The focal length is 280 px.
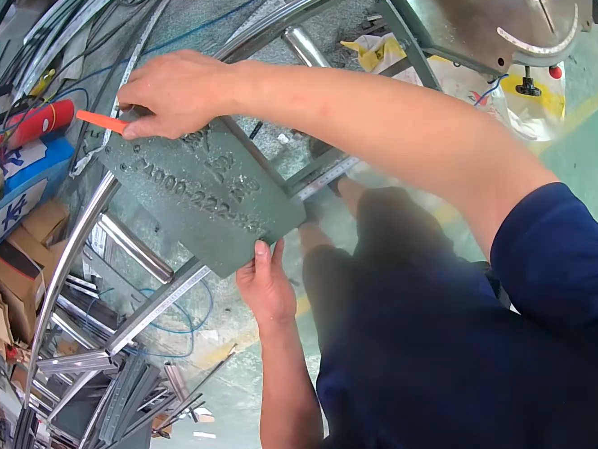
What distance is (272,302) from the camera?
38.4cm

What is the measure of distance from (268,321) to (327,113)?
29.4cm

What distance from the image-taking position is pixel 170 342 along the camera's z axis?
62.31 inches

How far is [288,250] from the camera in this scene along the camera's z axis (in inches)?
54.56

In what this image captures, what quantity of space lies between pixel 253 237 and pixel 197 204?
0.299 ft

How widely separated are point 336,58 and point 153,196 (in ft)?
3.019

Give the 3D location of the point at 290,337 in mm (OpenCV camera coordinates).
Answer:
(-16, 167, 390)

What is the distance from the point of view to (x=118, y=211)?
1.167 metres

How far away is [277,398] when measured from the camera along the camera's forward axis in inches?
13.84

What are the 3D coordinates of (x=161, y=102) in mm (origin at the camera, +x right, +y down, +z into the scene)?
(-137, -121, 230)

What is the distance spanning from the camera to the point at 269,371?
37.5 cm

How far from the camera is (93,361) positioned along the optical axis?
58.9cm

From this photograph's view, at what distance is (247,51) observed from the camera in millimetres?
328

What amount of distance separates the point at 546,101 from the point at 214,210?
99.4 centimetres

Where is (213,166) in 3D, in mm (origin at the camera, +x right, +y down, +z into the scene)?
(-109, -75, 336)

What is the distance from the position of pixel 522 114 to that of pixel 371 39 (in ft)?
2.058

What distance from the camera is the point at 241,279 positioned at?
0.410m
